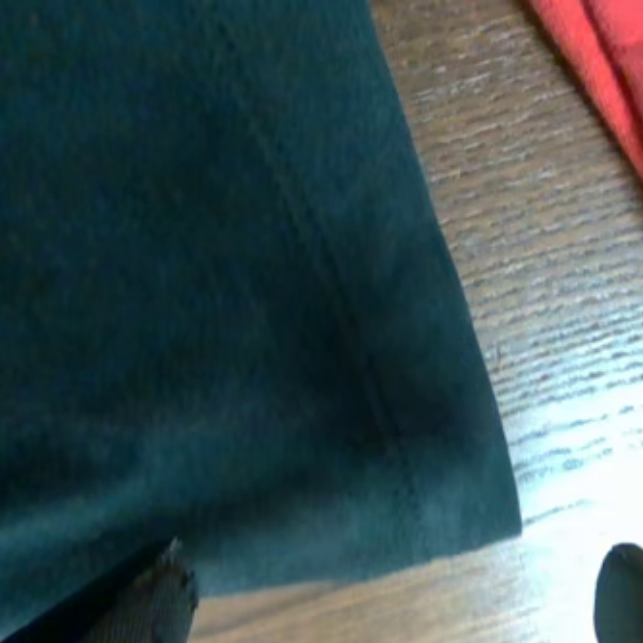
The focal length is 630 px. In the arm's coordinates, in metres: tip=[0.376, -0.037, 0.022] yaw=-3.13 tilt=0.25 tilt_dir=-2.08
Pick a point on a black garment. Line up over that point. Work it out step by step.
Black garment: at (131, 347)
Spot straight below the gripper: (375, 493)
Gap right in the picture ≈ -0.044 m
Gap up in the picture ≈ 0.030 m
Picture right, in the arm's axes = (cos(yaw), sin(yaw)) = (cos(-3.13), sin(-3.13)) = (-1.000, -0.012)
Picture up, in the arm's axes = (-sin(yaw), cos(yaw)) = (0.012, -1.000)
Move = gap right × picture right + gap up × picture up = -0.044 × (-1.000, -0.012) + 0.030 × (0.012, -1.000) = (0.044, -0.029) m
Target = tip + move = (0.376, -0.037) + (0.044, -0.029) = (0.420, -0.066) m
Length of the move = √(0.044² + (-0.029)²) = 0.053 m
Already lined up (within 0.02 m)? 0.053 ≥ 0.02, so no
